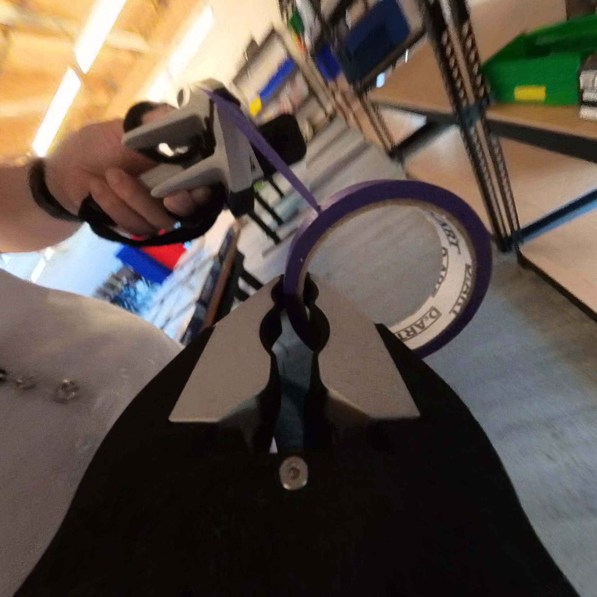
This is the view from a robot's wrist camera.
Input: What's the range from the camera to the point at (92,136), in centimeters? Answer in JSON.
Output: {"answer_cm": 17.2}
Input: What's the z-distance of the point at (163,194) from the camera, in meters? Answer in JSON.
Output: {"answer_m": 0.146}
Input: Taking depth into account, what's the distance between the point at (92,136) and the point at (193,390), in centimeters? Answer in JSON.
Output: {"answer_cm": 20.3}
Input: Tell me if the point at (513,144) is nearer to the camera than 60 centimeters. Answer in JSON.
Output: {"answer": false}
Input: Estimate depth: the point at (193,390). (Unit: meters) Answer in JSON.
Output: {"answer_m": 0.071}
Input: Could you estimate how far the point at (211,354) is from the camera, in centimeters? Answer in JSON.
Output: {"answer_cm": 8.3}
